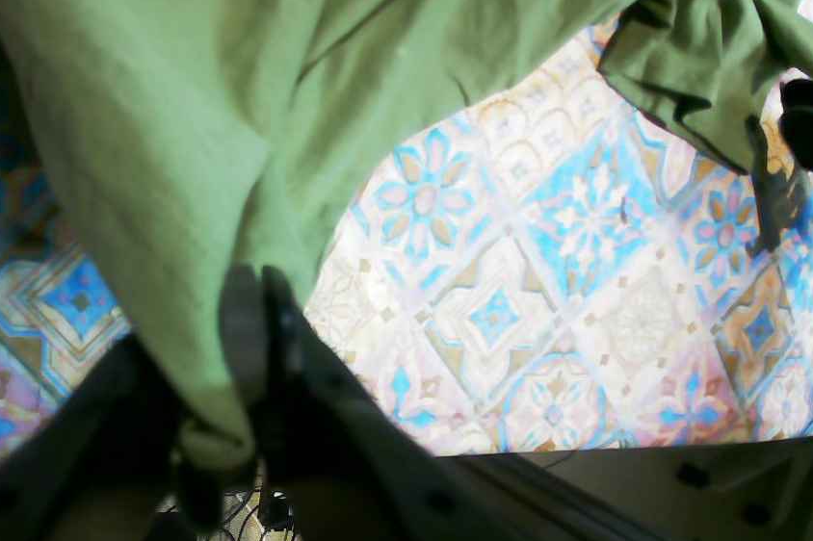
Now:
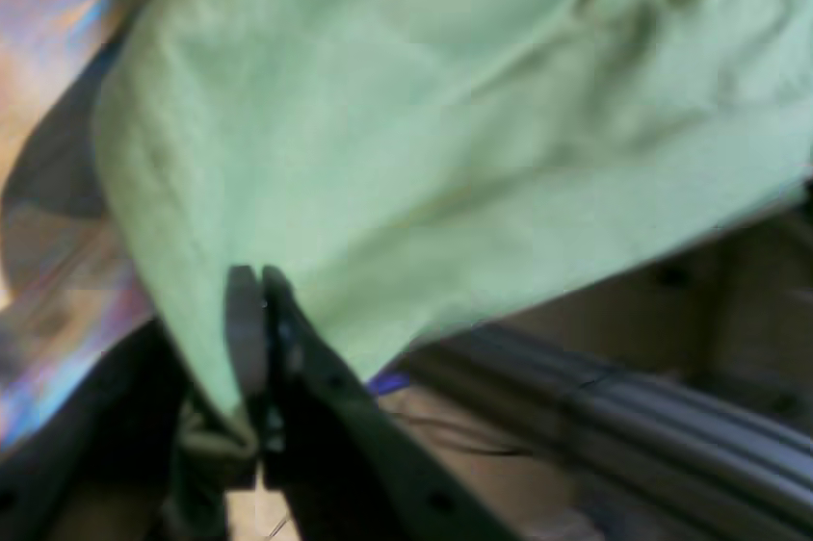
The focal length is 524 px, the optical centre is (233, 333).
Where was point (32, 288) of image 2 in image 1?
hidden
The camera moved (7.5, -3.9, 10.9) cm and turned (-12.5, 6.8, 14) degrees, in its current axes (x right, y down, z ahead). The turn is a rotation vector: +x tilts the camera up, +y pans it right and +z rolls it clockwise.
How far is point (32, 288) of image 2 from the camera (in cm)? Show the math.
In image 1: hidden, so can't triangulate
Depth by eye ≈ 18.4 cm
